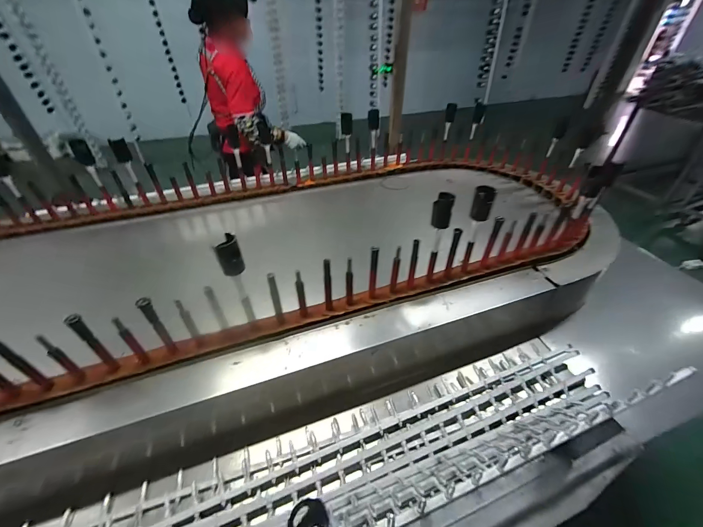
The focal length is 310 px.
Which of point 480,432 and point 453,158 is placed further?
point 453,158

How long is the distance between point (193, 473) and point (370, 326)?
463 millimetres

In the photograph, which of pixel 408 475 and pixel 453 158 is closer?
pixel 408 475

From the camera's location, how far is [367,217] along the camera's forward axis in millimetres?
1330

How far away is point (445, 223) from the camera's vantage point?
2.128ft

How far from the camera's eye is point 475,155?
131.2cm

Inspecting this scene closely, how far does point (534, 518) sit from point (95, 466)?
2.874 ft

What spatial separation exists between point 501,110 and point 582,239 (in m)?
0.605

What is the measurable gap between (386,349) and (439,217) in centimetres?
37.7

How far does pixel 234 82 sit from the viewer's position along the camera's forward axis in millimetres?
1524

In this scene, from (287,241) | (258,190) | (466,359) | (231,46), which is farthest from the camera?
(231,46)

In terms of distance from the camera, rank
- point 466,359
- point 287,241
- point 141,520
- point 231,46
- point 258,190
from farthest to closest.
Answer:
point 231,46, point 287,241, point 258,190, point 466,359, point 141,520

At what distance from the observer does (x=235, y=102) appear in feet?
5.134

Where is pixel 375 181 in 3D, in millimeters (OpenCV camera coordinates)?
(98, -332, 1252)

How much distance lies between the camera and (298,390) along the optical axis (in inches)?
28.91

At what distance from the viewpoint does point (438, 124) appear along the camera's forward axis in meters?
1.259

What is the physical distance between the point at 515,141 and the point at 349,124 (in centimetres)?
67.3

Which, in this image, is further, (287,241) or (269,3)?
(269,3)

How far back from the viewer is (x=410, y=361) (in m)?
0.818

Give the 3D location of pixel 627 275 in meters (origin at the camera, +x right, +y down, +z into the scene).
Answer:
(0.997, 0.044, 1.114)

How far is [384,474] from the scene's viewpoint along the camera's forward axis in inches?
23.93

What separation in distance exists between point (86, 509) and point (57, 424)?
0.595 ft

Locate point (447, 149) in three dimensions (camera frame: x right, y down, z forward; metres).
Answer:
(0.410, -0.489, 1.322)
